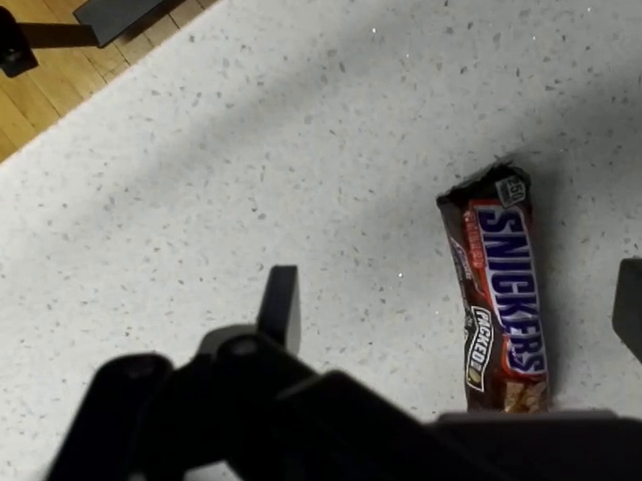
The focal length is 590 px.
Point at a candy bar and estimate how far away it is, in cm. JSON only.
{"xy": [503, 291], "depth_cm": 22.6}
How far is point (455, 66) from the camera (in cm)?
22.7
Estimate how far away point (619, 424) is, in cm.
9.2
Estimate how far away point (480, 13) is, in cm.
22.0
